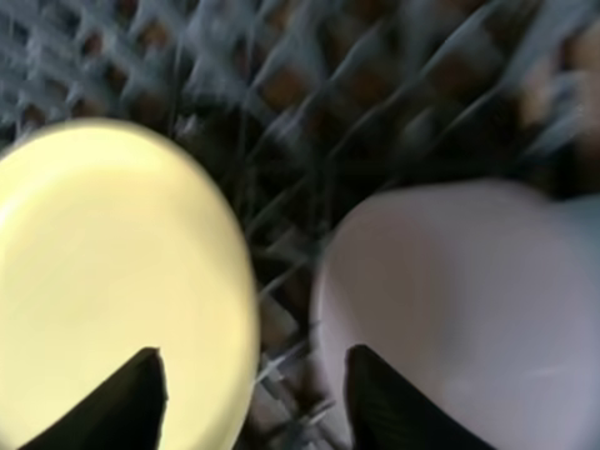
approach-axis distance from the fingertips to the dish rack at (343, 99): 20.1 cm.
alignment offset from the gripper axis to the dish rack at (343, 99): 6.2 cm right, then 3.0 cm up.
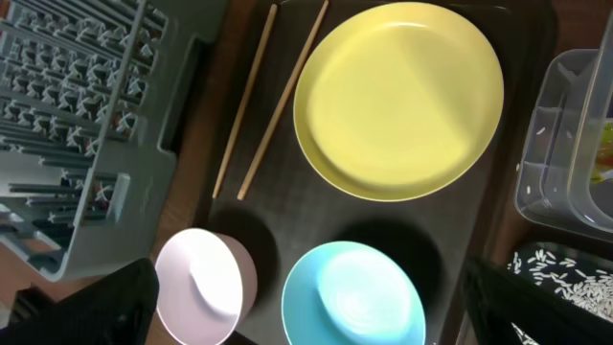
approach-axis distance from the fingertips to the yellow plate at (400, 89): 23.1 cm.
alignment offset from the gripper axis to the yellow plate at (400, 89): 9.1 cm right, then 1.9 cm up.
